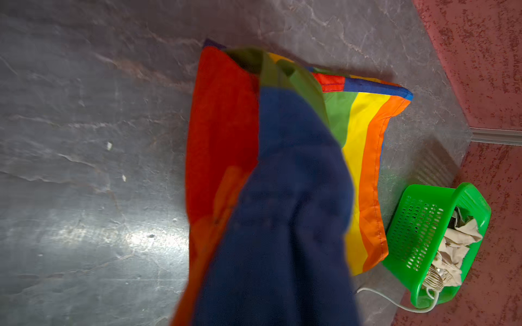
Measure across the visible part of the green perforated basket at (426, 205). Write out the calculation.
Actual size ≈ 22.8 cm
Edge pixels: (395, 275), (467, 183)
Size in the image = √((467 − 395)² + (275 − 183)²) = 117 px
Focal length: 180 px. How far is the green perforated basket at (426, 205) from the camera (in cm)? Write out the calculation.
Distance from the camera = focal length × actual size ÷ size in the image = 180 × 22.8 ÷ 117 = 35.1 cm
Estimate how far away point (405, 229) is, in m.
0.41
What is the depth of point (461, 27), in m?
0.34
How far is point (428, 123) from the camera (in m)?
0.43
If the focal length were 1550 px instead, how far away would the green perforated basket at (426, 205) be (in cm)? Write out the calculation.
Distance from the camera = focal length × actual size ÷ size in the image = 1550 × 22.8 ÷ 117 = 302.1 cm
